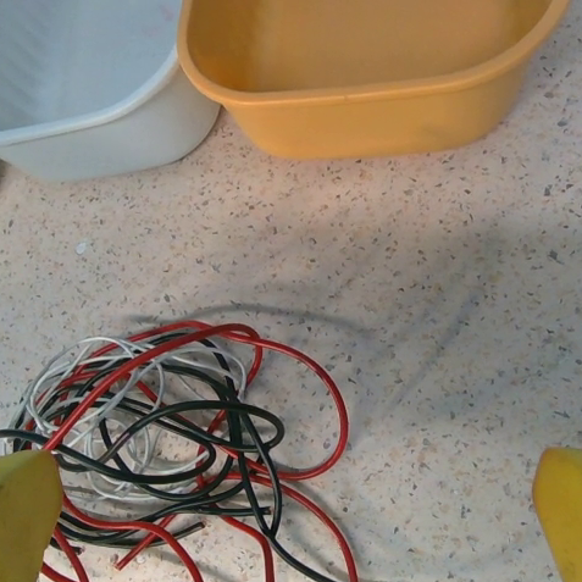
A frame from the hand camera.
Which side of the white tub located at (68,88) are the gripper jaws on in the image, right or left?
right

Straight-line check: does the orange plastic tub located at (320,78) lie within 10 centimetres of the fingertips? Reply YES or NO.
NO

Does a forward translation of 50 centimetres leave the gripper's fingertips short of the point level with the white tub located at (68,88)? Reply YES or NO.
NO

